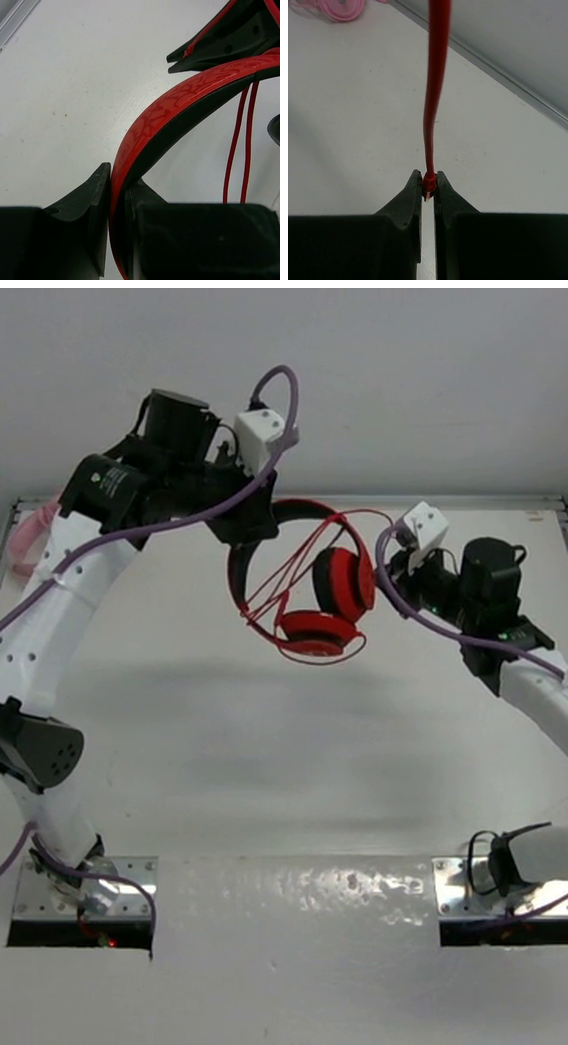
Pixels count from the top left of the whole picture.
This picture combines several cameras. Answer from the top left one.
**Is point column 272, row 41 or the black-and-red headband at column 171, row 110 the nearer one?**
The black-and-red headband at column 171, row 110 is closer to the camera.

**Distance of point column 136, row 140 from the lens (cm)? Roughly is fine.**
Estimated at 10 cm.

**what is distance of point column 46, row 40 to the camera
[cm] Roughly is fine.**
51 cm from the camera.

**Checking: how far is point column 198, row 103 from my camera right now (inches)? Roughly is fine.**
4 in from the camera.

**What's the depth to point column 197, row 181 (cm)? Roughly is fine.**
The depth is 50 cm.

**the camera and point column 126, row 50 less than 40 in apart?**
yep

